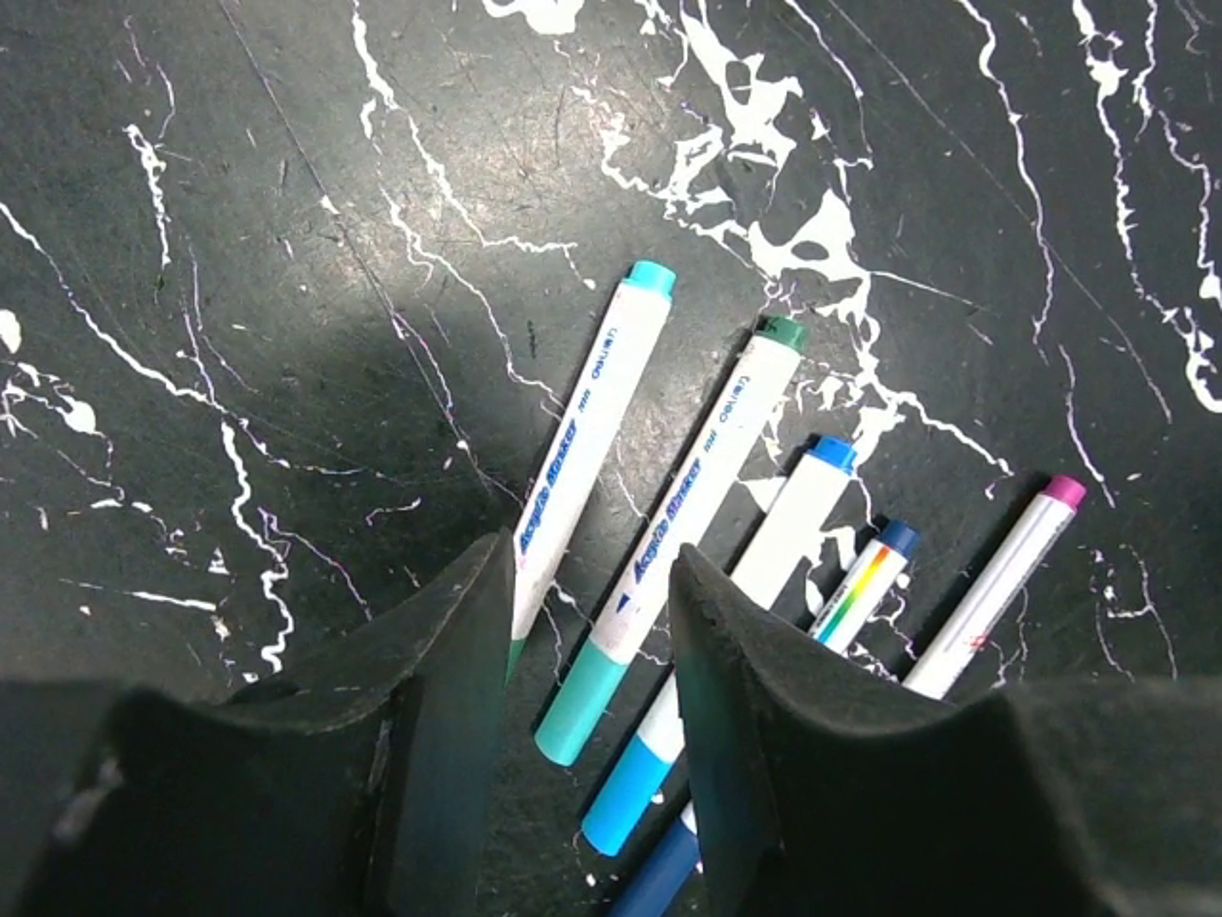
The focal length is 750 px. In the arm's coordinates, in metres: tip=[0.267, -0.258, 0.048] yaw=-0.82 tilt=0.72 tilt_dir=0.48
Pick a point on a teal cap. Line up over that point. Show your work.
Teal cap: pixel (592, 682)
Going straight down, the gripper lands at: (562, 523)
Gap right in the image ~ 0.008 m
Gap up in the image ~ -0.041 m
Image right, in the arm's axes = (cos(yaw), sin(yaw)) = (cos(-0.82), sin(-0.82)) = (0.682, -0.731)
Image up, in the arm's axes = (-sin(yaw), cos(yaw)) = (0.731, 0.682)
Move = gap right * image right + gap up * image up = 0.008 * (0.682, -0.731) + (-0.041) * (0.731, 0.682) = (-0.025, -0.034) m
Target = tip + move = (0.267, -0.258) + (-0.025, -0.034) = (0.242, -0.292) m
Distance to move = sqrt((-0.025)**2 + (-0.034)**2) = 0.042 m
Already lined up (within 0.02 m)? 0.042 >= 0.02, so no
